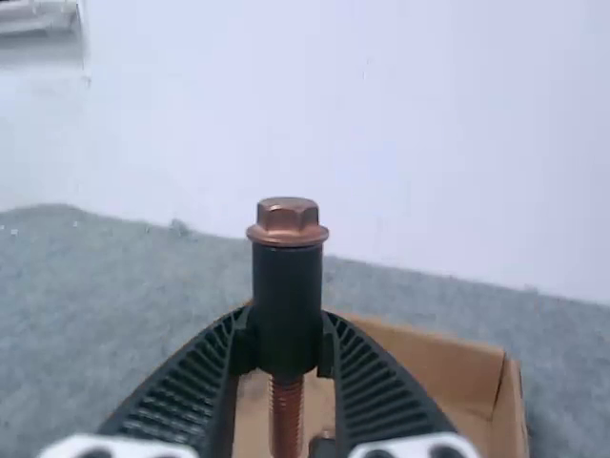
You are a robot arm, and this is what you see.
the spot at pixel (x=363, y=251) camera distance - 0.47 metres
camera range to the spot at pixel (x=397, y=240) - 0.45 metres
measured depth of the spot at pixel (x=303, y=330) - 0.11 metres
